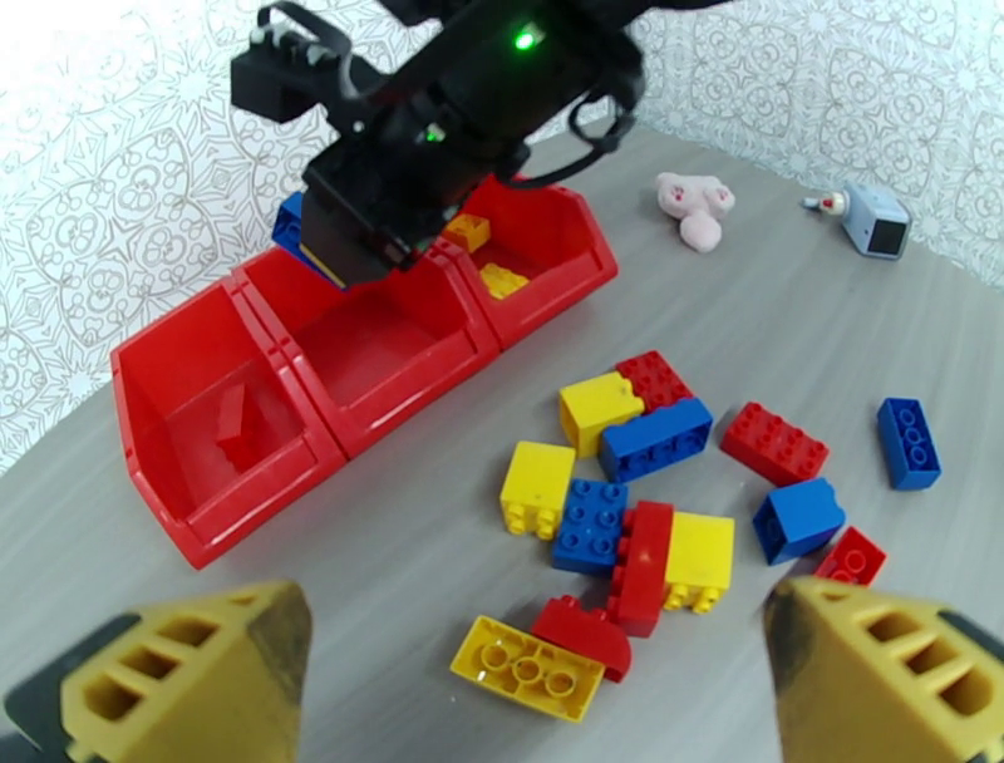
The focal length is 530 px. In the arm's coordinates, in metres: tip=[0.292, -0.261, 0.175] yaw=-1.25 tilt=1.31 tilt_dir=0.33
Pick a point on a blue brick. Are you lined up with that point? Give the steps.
Blue brick: at (911, 457)
Spot straight below the gripper: (548, 725)
Error right in the picture ≈ 0.239 m
Error up in the picture ≈ 0.116 m
Picture right, in the arm's axes = (cos(yaw), sin(yaw)) = (cos(-1.25), sin(-1.25)) = (0.315, -0.949)
Picture up, in the arm's axes = (-sin(yaw), cos(yaw)) = (0.949, 0.315)
Move = error right × picture right + error up × picture up = 0.239 × (0.315, -0.949) + 0.116 × (0.949, 0.315) = (0.185, -0.190) m
Target = tip + move = (0.292, -0.261) + (0.185, -0.190) = (0.477, -0.451) m
Distance to move = √(0.185² + (-0.190)²) = 0.265 m
Lined up (within 0.02 m)? 0.265 ≥ 0.02, so no
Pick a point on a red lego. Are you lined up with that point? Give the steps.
Red lego: at (761, 441)
Spot straight below the gripper: (548, 725)
Error right in the picture ≈ 0.129 m
Error up in the picture ≈ 0.144 m
Picture right, in the arm's axes = (cos(yaw), sin(yaw)) = (cos(-1.25), sin(-1.25)) = (0.315, -0.949)
Picture up, in the arm's axes = (-sin(yaw), cos(yaw)) = (0.949, 0.315)
Move = error right × picture right + error up × picture up = 0.129 × (0.315, -0.949) + 0.144 × (0.949, 0.315) = (0.177, -0.077) m
Target = tip + move = (0.292, -0.261) + (0.177, -0.077) = (0.469, -0.338) m
Distance to move = √(0.177² + (-0.077)²) = 0.193 m
Lined up (within 0.02 m)? 0.193 ≥ 0.02, so no
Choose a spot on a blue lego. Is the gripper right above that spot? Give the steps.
Blue lego: at (800, 517)
Spot straight below the gripper: (548, 725)
Error right in the picture ≈ 0.134 m
Error up in the picture ≈ 0.085 m
Picture right, in the arm's axes = (cos(yaw), sin(yaw)) = (cos(-1.25), sin(-1.25)) = (0.315, -0.949)
Picture up, in the arm's axes = (-sin(yaw), cos(yaw)) = (0.949, 0.315)
Move = error right × picture right + error up × picture up = 0.134 × (0.315, -0.949) + 0.085 × (0.949, 0.315) = (0.123, -0.100) m
Target = tip + move = (0.292, -0.261) + (0.123, -0.100) = (0.415, -0.361) m
Distance to move = √(0.123² + (-0.100)²) = 0.159 m
Lined up (within 0.02 m)? 0.159 ≥ 0.02, so no
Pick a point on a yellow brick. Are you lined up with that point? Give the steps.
Yellow brick: at (598, 403)
Spot straight below the gripper: (548, 725)
Error right in the picture ≈ 0.034 m
Error up in the picture ≈ 0.174 m
Picture right, in the arm's axes = (cos(yaw), sin(yaw)) = (cos(-1.25), sin(-1.25)) = (0.315, -0.949)
Picture up, in the arm's axes = (-sin(yaw), cos(yaw)) = (0.949, 0.315)
Move = error right × picture right + error up × picture up = 0.034 × (0.315, -0.949) + 0.174 × (0.949, 0.315) = (0.176, 0.023) m
Target = tip + move = (0.292, -0.261) + (0.176, 0.023) = (0.468, -0.238) m
Distance to move = √(0.176² + 0.023²) = 0.177 m
Lined up (within 0.02 m)? 0.177 ≥ 0.02, so no
